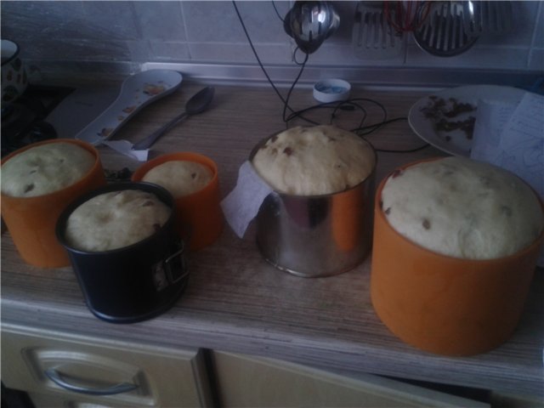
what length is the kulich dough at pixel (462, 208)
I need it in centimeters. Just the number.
15.3
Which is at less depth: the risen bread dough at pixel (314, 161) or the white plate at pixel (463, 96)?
risen bread dough
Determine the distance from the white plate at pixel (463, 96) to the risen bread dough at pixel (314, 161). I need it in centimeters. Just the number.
39.9
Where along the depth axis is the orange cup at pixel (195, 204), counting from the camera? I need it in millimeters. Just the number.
841
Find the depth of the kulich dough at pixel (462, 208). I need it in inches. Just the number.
27.8
